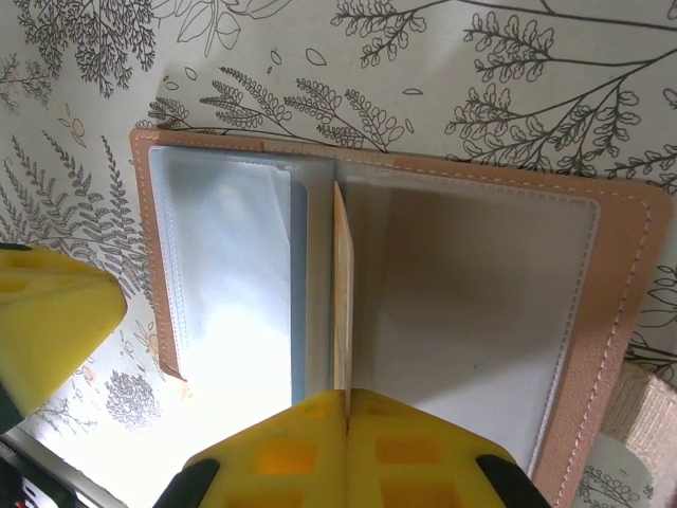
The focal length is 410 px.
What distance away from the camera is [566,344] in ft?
0.326

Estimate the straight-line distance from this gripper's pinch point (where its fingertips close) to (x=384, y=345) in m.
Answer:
0.035

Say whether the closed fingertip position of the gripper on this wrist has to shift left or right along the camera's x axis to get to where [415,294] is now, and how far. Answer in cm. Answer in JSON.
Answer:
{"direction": "right", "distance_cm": 1.9}

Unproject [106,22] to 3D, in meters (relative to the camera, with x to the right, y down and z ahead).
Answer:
(-0.083, -0.082, 0.145)

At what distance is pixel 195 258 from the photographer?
137 millimetres

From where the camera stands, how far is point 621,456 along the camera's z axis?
0.103 metres

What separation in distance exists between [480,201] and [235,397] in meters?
0.114

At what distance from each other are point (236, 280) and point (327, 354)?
3.7 centimetres

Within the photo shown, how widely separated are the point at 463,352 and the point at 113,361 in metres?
0.189

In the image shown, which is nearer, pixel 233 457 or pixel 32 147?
pixel 233 457

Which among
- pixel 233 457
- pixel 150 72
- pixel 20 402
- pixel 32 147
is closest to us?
pixel 233 457

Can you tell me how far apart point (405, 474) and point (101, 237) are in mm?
180

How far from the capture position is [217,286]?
0.136 meters

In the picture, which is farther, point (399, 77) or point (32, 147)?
point (32, 147)

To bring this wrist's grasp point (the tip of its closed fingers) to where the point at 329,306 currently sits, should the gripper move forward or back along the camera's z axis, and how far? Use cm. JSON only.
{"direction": "forward", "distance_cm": 3.3}

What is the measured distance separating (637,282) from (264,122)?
0.105 metres

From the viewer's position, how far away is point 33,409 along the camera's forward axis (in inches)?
4.53

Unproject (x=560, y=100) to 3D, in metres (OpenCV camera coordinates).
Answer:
(0.046, -0.033, 0.087)

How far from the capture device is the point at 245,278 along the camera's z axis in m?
0.128

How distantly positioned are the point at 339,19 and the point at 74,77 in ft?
0.396

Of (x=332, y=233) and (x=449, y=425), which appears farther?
(x=332, y=233)

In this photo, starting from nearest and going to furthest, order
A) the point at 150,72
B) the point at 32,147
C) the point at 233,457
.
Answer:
the point at 233,457, the point at 150,72, the point at 32,147

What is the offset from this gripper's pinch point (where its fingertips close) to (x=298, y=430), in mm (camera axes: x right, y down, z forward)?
(-9, -5, -21)

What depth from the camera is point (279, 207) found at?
113 mm

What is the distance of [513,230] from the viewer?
0.099m

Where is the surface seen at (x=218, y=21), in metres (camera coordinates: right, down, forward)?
(-0.037, -0.069, 0.122)

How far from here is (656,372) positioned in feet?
0.308
